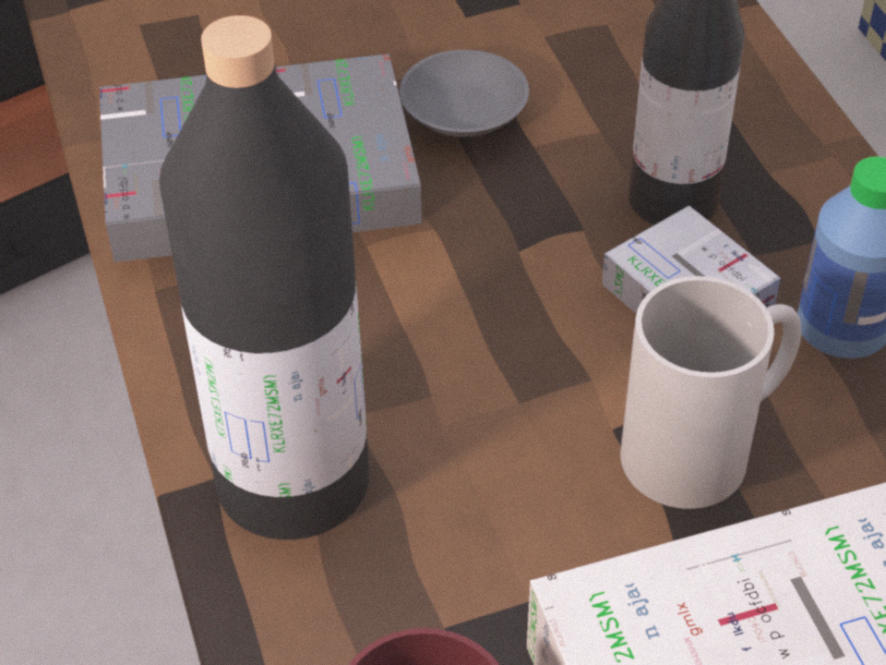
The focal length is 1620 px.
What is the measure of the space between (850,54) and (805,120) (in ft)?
4.648

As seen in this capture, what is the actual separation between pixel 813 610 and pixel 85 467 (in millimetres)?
1313

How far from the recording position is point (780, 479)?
3.031 feet

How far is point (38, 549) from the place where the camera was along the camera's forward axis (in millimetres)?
1873

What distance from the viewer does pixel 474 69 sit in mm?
1160

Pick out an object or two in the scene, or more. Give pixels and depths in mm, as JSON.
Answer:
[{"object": "mug", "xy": [697, 411], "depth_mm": 848}, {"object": "bowl", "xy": [464, 92], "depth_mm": 1154}]

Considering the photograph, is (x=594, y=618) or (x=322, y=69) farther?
(x=322, y=69)

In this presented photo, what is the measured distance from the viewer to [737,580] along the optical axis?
2.633 feet

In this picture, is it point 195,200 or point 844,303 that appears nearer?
point 195,200

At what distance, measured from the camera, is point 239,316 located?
76.7 cm

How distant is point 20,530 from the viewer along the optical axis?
189.0 centimetres

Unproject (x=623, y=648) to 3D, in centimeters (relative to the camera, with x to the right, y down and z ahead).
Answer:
(8.6, 15.2, 77.7)

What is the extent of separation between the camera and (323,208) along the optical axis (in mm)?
738

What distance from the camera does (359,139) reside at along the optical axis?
3.524 feet

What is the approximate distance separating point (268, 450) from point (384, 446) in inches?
4.63

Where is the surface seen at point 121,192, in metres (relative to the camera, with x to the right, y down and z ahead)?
(-0.207, -0.090, 1.042)

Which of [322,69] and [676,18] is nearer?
[676,18]

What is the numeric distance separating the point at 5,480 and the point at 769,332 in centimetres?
130.6
